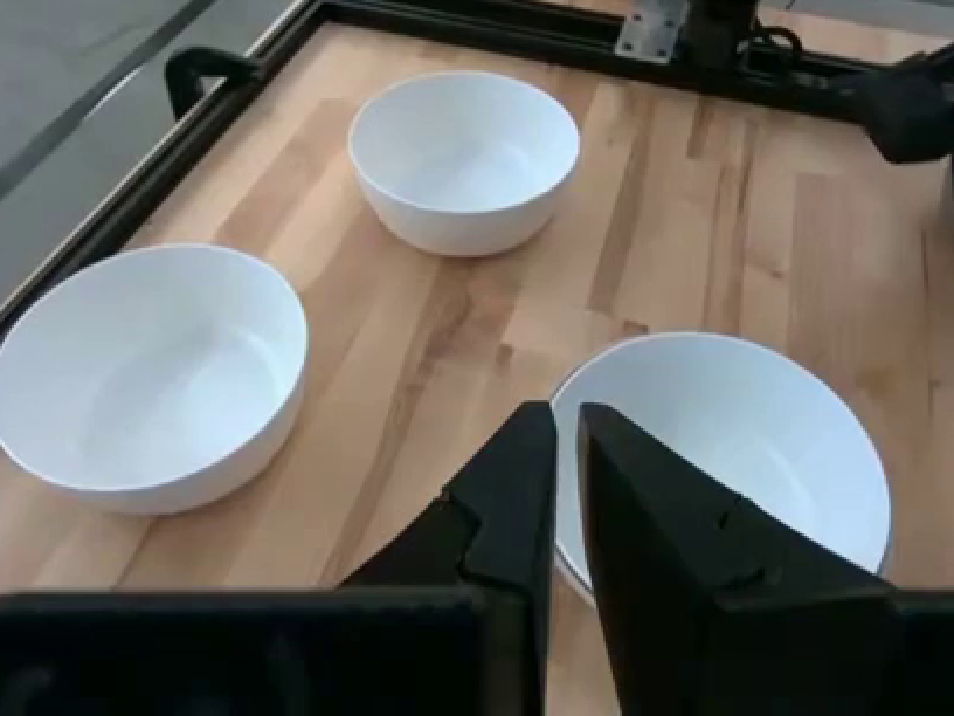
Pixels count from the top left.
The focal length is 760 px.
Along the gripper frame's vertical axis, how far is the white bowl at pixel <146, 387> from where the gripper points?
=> down: 14.7 centimeters
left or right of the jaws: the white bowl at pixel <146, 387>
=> left
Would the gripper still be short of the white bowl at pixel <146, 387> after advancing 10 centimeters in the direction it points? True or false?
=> true
